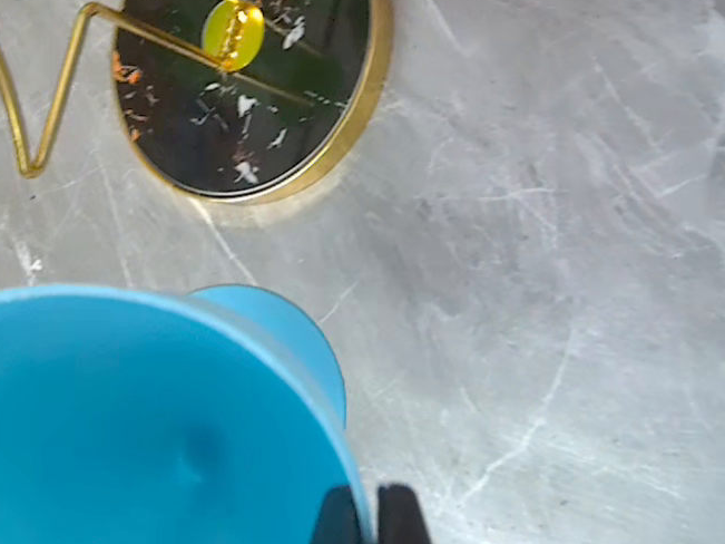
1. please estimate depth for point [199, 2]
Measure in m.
0.369
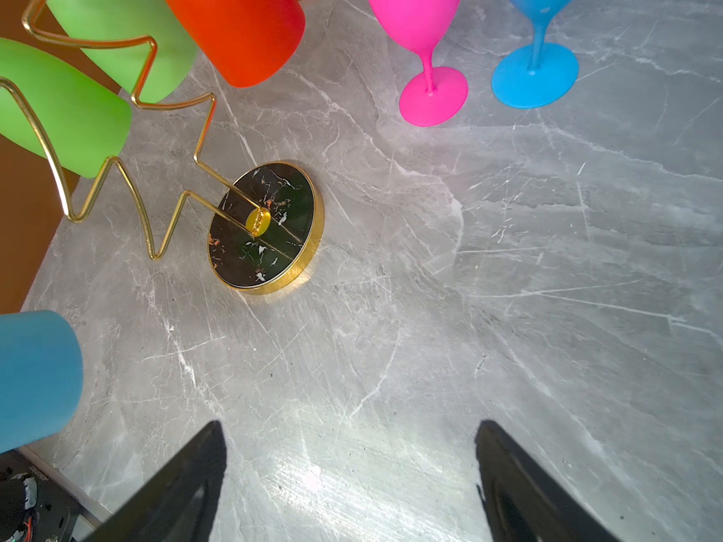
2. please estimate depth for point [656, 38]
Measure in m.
0.276
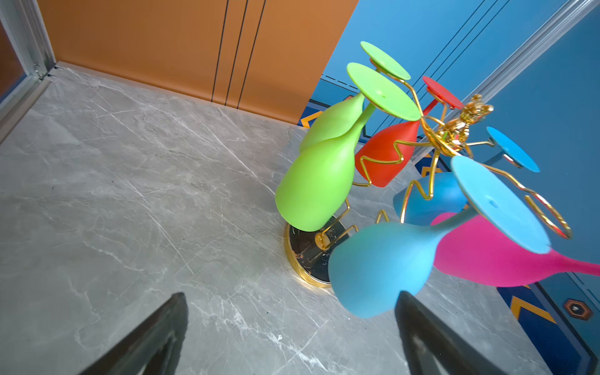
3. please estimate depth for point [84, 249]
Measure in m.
0.281
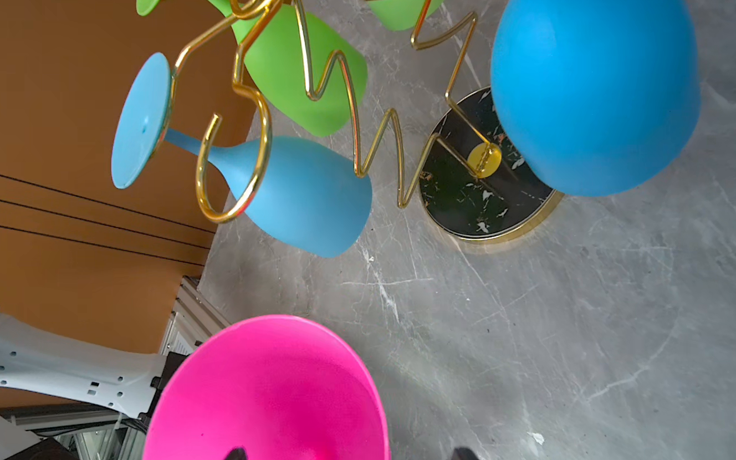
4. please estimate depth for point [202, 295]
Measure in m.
0.719
